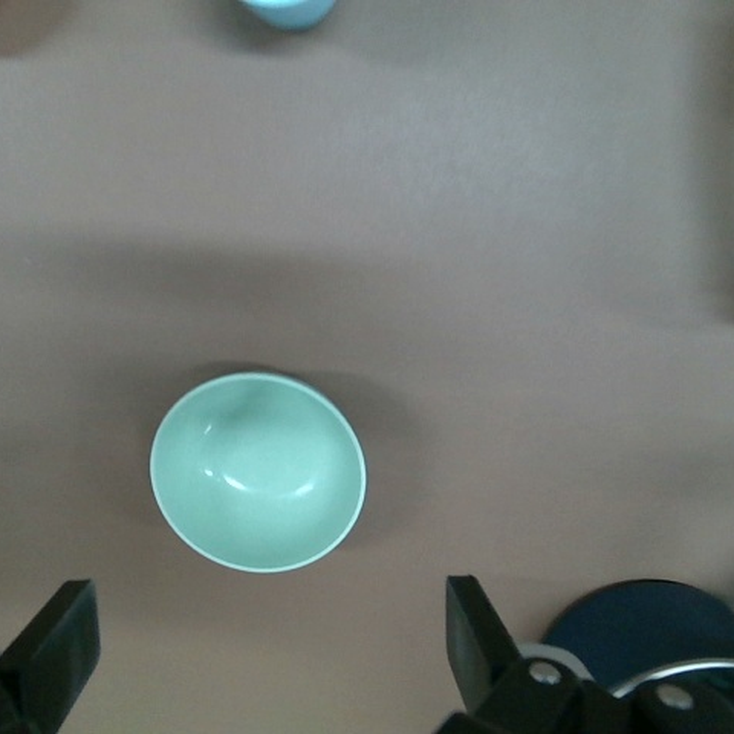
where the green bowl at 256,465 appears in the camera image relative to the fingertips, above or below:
above
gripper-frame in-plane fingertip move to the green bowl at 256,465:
2.6 cm to the left and 3.7 cm down
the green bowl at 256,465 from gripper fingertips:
25.3 cm
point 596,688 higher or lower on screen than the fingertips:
lower
